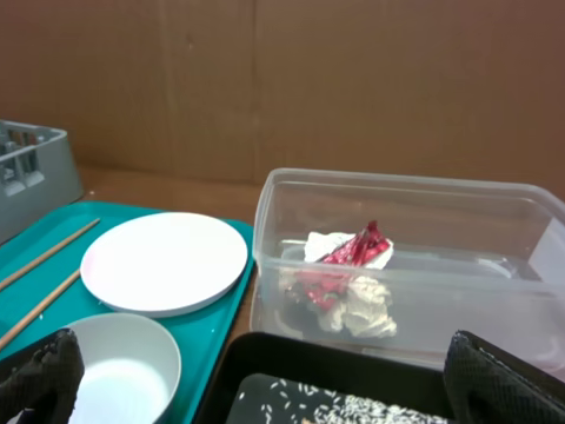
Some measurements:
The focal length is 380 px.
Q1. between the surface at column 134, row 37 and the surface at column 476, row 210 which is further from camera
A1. the surface at column 134, row 37

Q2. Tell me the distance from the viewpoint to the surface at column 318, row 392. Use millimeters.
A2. approximately 314mm

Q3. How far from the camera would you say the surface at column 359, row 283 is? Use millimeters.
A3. approximately 306mm

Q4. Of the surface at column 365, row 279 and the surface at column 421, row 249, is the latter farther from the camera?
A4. yep

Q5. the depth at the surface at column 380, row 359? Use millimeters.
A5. approximately 301mm

